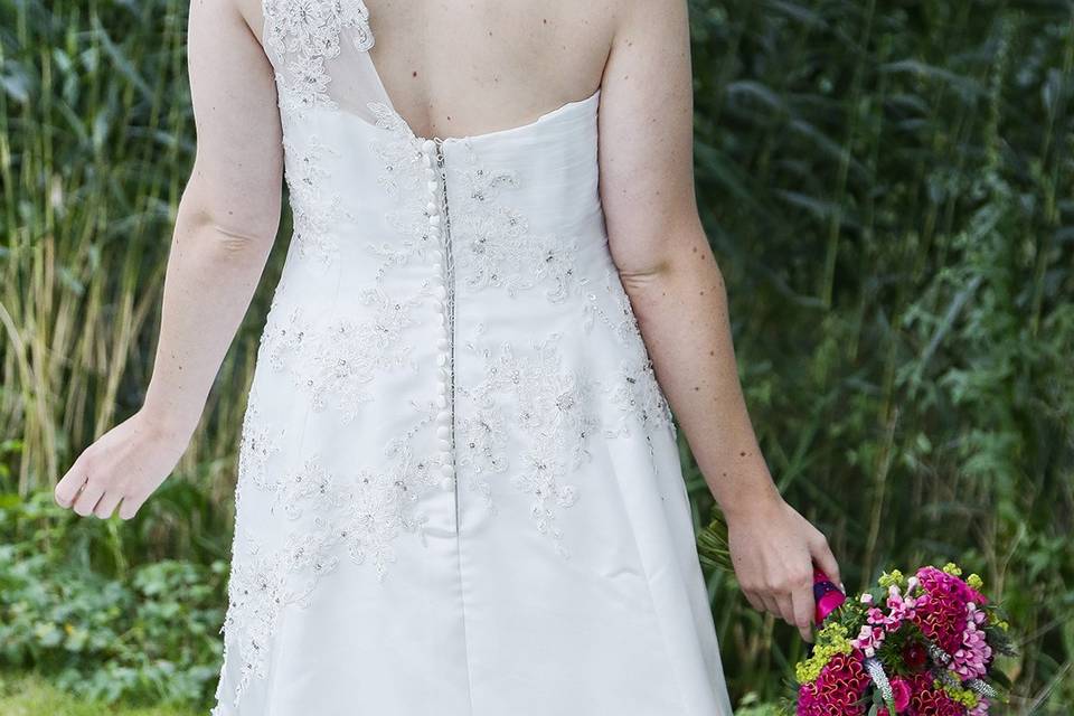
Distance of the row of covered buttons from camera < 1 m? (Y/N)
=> N
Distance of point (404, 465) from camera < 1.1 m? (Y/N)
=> N
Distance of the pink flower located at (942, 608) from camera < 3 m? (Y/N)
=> Y
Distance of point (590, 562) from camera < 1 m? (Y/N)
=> N
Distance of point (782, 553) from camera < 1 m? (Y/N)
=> N
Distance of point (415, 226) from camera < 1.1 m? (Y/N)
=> N
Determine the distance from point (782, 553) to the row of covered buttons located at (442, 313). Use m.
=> 0.4
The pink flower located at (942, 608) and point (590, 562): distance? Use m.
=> 0.3
